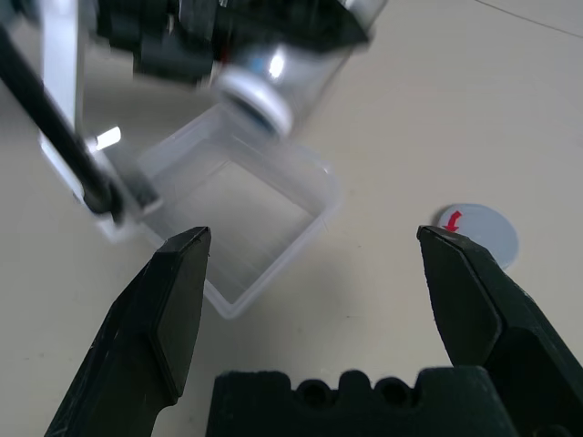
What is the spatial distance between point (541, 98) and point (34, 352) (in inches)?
17.09

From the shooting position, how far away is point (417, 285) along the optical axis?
219 mm

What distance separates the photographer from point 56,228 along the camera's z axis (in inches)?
9.85

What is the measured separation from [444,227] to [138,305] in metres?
0.21

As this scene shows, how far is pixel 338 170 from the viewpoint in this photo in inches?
10.84

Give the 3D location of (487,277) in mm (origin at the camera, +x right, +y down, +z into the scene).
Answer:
(50, 14, 87)

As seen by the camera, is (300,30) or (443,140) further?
(443,140)

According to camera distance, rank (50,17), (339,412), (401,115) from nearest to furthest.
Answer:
(339,412), (50,17), (401,115)

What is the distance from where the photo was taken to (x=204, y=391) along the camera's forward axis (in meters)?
0.19

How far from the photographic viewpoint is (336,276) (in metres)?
0.22

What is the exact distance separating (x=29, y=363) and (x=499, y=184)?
326mm

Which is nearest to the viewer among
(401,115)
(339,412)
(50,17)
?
(339,412)

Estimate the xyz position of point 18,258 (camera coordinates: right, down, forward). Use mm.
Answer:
(-176, 26, 237)

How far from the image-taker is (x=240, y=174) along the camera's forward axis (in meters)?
0.27

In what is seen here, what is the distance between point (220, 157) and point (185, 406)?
175 millimetres

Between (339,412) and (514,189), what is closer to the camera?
(339,412)

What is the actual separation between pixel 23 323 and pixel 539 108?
425 millimetres

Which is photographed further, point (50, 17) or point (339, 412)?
point (50, 17)

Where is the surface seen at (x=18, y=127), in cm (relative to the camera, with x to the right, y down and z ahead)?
(-23.4, -8.1, 31.4)

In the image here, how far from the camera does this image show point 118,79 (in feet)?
1.16

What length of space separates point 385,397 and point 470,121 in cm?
30.4

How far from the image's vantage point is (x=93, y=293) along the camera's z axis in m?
0.22

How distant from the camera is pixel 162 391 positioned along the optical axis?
8.7 cm
